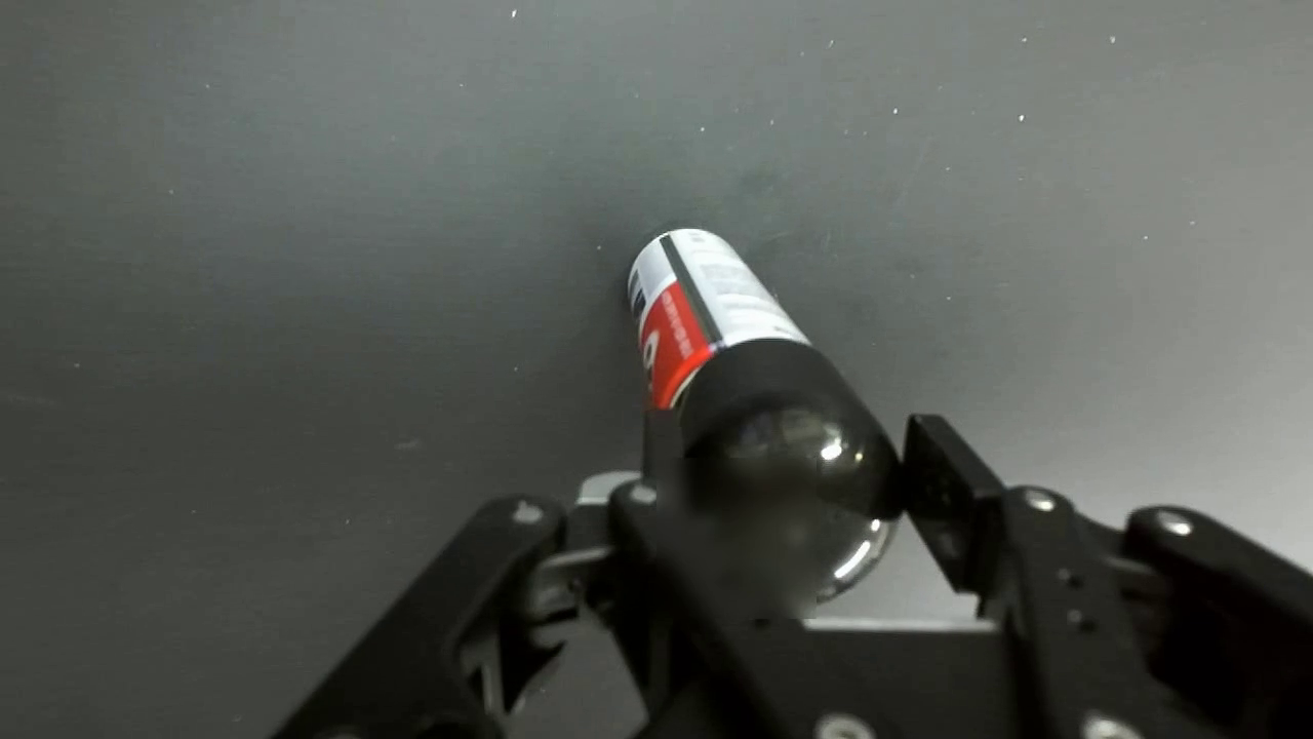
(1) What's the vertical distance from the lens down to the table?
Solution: 32.5 cm
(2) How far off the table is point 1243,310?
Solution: 0.0 cm
